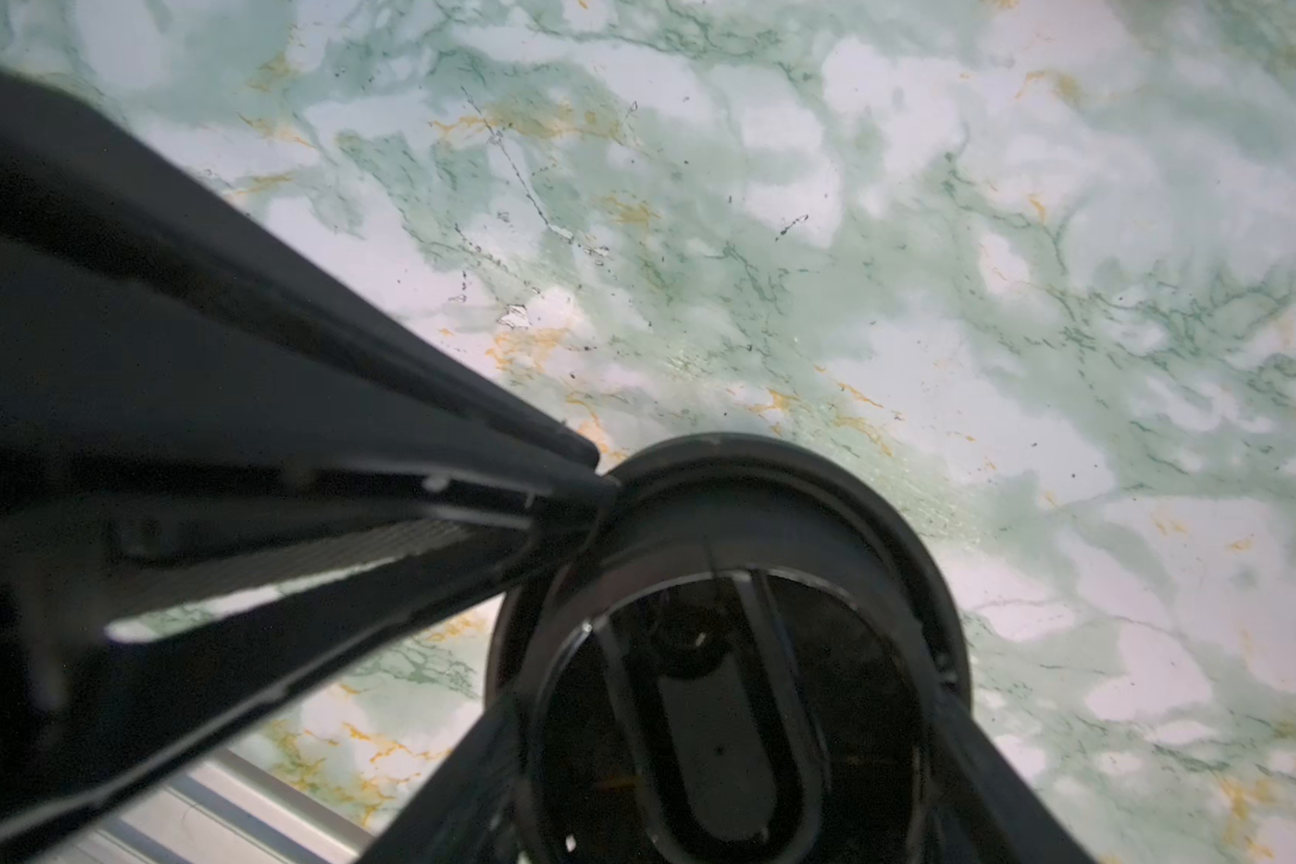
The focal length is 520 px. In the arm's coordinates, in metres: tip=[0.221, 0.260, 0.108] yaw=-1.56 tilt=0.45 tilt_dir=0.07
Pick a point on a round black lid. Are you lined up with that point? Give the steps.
Round black lid: at (733, 675)
Where the gripper would land: (707, 696)
Error right in the image ≈ 0.005 m
Error up in the image ≈ 0.011 m
Image right, in the arm's axes = (cos(yaw), sin(yaw)) = (cos(-1.56), sin(-1.56)) = (0.011, -1.000)
Image up, in the arm's axes = (-sin(yaw), cos(yaw)) = (1.000, 0.011)
Move = error right × image right + error up × image up = 0.005 × (0.011, -1.000) + 0.011 × (1.000, 0.011) = (0.011, -0.005) m
New position = tip + move = (0.221, 0.260) + (0.011, -0.005) = (0.232, 0.255) m
Distance to move = √(0.011² + (-0.005)²) = 0.012 m
Lined up (within 0.02 m)? 0.012 < 0.02, so yes
